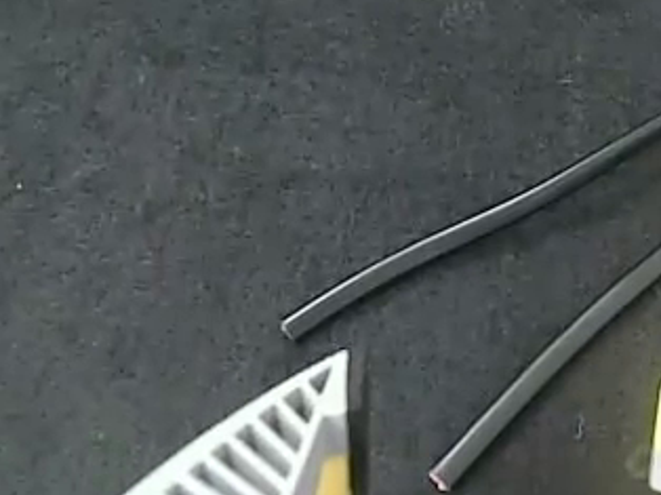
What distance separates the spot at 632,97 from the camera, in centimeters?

about 19.6 centimeters

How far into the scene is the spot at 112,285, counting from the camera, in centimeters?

about 18.9 centimeters

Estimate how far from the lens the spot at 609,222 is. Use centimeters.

about 18.5 centimeters

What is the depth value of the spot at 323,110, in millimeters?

about 200 millimeters

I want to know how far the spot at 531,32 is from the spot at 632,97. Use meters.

about 0.026 meters

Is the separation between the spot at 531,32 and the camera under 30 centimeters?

yep

